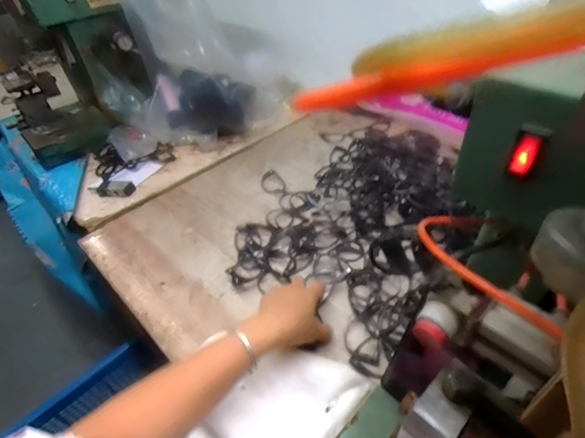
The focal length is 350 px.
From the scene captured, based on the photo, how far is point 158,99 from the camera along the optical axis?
108.8cm

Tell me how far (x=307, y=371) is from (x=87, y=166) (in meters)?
0.92

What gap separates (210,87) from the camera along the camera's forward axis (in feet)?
3.30

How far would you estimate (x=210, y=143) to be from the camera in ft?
3.55

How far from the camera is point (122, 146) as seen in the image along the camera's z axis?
1.06 meters

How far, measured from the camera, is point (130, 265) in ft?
2.38

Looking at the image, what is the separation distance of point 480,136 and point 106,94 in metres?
1.20

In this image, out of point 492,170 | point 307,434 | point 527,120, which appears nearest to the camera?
point 527,120

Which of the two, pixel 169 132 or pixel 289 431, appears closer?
pixel 289 431

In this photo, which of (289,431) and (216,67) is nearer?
(289,431)

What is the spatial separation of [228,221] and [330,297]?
30.6 centimetres

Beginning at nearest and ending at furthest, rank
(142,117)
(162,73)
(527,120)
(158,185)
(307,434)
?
(527,120) < (307,434) < (158,185) < (162,73) < (142,117)

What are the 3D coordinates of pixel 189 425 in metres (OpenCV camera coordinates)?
(-0.117, 0.235, 0.394)

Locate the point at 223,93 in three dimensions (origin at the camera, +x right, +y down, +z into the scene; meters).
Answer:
(-0.207, -0.374, 1.037)

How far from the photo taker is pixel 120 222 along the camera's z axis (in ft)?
2.75

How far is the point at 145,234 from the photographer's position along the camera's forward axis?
78.8 centimetres

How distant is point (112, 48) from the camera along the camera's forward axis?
101.2 cm

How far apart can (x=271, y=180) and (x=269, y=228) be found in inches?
7.25

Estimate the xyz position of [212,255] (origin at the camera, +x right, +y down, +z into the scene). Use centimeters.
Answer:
(-16.5, 7.5, 71.6)

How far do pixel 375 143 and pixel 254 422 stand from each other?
2.209 ft

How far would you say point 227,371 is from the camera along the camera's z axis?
412mm

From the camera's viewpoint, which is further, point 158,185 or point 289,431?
point 158,185

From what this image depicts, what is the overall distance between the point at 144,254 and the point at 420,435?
64.4 centimetres
